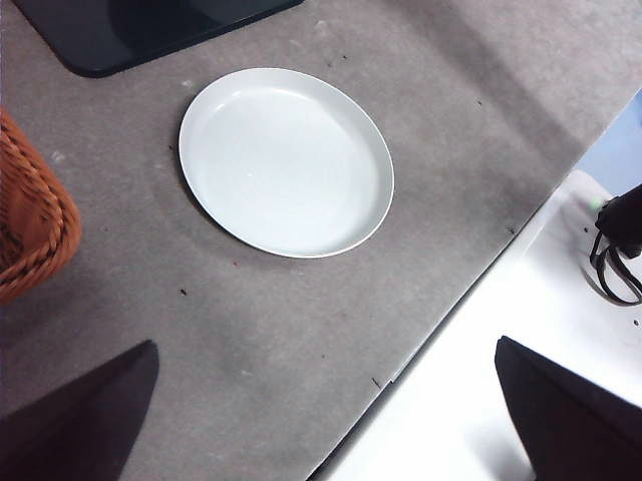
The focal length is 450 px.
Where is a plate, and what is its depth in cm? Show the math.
Pixel: (286, 162)
Opposite edges: (186, 113), (386, 213)
Span in pixels = √((386 − 186)² + (213 − 113)²) = 224 px
Actual span ≈ 18.7 cm
Depth = focal length × actual span / span in pixels = 450 × 18.7 / 224 = 37.6 cm
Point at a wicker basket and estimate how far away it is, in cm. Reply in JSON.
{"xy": [38, 212], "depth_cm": 26.4}
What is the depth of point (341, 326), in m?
0.36
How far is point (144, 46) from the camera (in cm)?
39.4
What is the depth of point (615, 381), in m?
0.43
